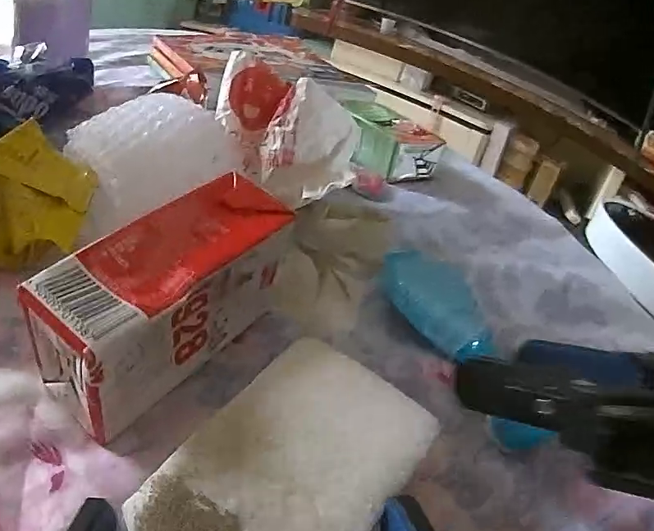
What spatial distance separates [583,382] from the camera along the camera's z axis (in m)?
0.134

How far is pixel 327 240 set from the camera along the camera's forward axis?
244mm

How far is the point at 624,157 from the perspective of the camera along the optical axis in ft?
4.045

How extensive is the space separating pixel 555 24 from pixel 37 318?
1.615 m

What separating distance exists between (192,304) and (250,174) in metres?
0.102

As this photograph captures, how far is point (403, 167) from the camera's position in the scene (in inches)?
12.95

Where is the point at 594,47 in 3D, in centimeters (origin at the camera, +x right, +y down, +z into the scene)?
(80.8, -69.0, 126.7)

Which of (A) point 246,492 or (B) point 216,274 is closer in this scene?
(A) point 246,492

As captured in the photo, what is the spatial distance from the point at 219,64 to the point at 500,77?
1.246 m

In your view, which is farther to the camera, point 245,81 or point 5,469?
point 245,81

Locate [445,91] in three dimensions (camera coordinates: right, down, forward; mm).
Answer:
(379, -554, 1499)

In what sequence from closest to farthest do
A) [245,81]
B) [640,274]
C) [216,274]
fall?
[216,274] → [245,81] → [640,274]

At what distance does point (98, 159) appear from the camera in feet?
0.567

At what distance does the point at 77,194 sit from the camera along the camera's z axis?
6.51 inches

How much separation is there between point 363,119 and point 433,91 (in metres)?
1.267

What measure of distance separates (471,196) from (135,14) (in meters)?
1.651

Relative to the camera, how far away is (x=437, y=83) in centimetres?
149.8

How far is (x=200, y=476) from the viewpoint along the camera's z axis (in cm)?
10.7

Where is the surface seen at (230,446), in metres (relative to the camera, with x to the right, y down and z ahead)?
(-0.023, 0.043, 0.115)

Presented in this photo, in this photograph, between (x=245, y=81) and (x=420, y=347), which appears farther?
(x=245, y=81)

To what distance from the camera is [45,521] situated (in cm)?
10.7

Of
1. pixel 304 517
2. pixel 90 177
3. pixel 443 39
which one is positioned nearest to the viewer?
pixel 304 517

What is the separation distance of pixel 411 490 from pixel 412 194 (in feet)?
0.675
